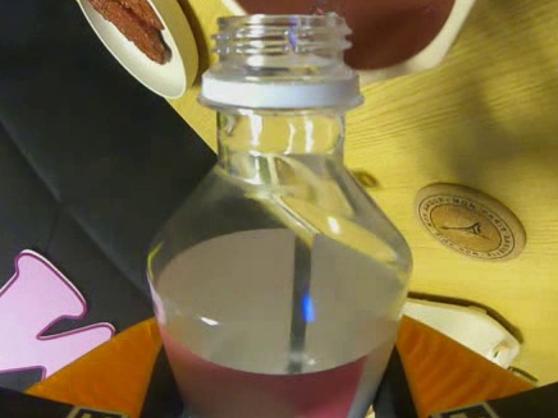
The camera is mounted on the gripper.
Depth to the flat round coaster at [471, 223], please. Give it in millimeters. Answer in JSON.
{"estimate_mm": 311}

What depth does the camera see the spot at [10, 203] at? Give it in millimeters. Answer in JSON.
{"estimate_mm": 587}

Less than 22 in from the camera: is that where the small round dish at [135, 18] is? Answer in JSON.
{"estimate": true}

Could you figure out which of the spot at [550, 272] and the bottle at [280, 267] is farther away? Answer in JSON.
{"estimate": "spot at [550, 272]"}

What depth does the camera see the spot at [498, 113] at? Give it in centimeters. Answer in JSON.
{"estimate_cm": 20.8}

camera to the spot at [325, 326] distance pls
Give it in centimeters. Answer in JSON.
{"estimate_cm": 8.6}

